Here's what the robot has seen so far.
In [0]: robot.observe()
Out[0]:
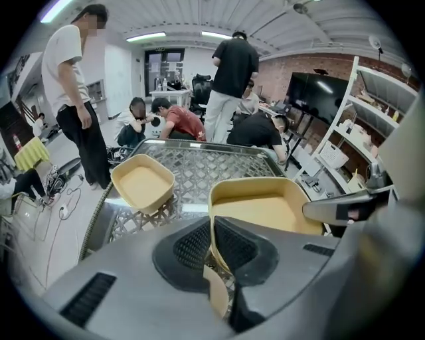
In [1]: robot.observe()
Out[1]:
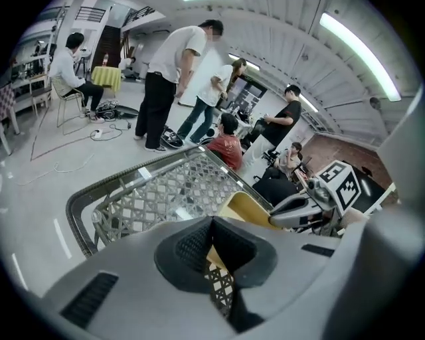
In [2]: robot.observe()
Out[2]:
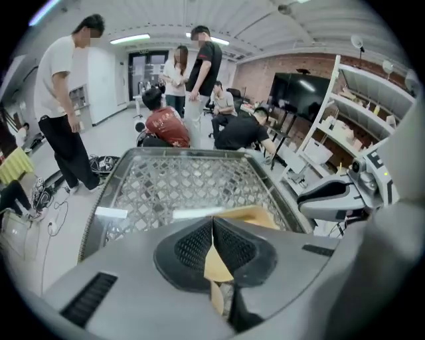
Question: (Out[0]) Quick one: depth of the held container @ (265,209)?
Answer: 14.8cm

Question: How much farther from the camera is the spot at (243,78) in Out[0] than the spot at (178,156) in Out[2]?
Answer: 37.6cm

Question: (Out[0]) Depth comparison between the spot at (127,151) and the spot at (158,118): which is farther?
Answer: The spot at (158,118)

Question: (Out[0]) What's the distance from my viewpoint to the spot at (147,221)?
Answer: 18.6cm

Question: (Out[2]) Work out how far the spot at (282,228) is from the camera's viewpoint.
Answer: 25.2cm

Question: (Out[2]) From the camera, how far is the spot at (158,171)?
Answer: 32.6cm

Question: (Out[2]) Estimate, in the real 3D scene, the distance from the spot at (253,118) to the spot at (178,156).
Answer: 99.6cm

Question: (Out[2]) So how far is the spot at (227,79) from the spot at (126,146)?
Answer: 481.7cm

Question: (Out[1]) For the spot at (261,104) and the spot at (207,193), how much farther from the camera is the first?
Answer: 354.4cm

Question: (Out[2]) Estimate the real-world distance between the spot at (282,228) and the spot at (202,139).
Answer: 194.1cm

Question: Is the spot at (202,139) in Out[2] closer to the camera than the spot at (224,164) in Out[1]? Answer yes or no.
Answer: No

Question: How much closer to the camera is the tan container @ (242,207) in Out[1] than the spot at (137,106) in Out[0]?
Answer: 74.8cm

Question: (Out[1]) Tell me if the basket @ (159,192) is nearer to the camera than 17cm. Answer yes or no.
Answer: No

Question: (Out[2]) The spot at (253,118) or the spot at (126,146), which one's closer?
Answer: The spot at (253,118)

